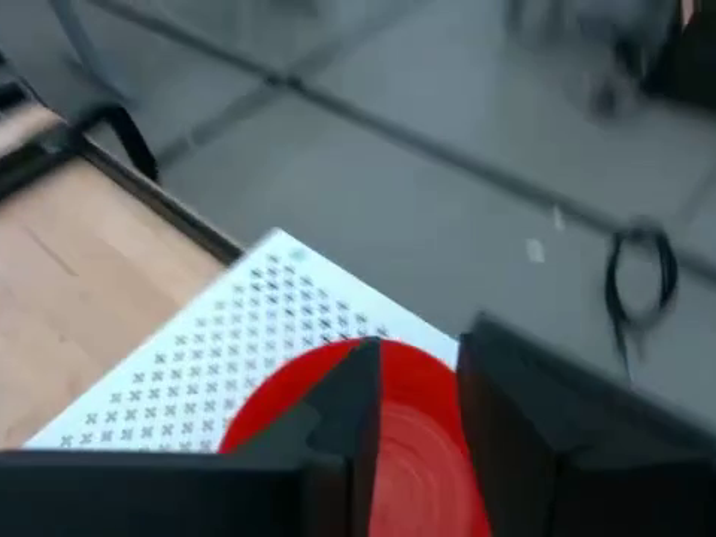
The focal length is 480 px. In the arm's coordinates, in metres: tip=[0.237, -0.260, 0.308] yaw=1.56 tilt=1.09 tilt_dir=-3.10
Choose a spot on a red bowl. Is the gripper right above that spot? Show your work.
Red bowl: pixel (427, 500)
Where the gripper would land: (419, 494)
Error right in the picture: about 0.003 m
Error up in the picture: about -0.002 m
Picture right, in the arm's axes = (cos(yaw), sin(yaw)) = (cos(1.56), sin(1.56)) = (0.011, 1.000)
Picture up, in the arm's axes = (-sin(yaw), cos(yaw)) = (-1.000, 0.011)
Move = error right * picture right + error up * picture up = 0.003 * (0.011, 1.000) + (-0.002) * (-1.000, 0.011) = (0.002, 0.003) m
Target = tip + move = (0.237, -0.260) + (0.002, 0.003) = (0.239, -0.257) m
Distance to move = sqrt(0.002^2 + 0.003^2) = 0.004 m
Lined up (within 0.02 m)? 0.004 < 0.02, so yes
